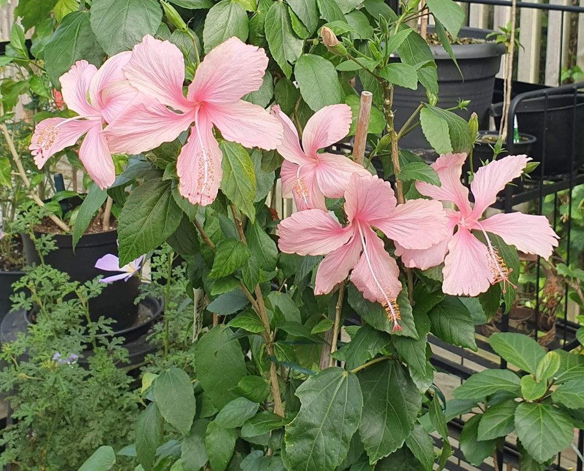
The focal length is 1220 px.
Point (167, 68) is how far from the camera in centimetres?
100 cm
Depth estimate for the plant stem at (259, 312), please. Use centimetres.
123 cm
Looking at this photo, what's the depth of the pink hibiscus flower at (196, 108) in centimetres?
102 cm
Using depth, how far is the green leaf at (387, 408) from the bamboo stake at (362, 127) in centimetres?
26 cm
